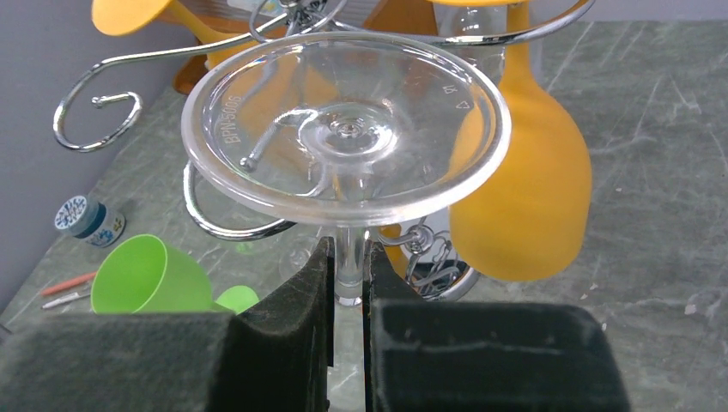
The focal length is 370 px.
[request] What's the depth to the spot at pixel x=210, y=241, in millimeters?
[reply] approximately 550 mm
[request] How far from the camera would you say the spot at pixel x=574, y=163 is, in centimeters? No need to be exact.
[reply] approximately 18 cm
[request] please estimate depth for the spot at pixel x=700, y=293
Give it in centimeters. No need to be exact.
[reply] approximately 34 cm
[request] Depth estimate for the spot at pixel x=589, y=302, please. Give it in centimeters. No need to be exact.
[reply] approximately 37 cm
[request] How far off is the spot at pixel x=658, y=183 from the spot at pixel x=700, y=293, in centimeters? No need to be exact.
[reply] approximately 12 cm
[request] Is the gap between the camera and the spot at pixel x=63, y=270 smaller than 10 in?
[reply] no
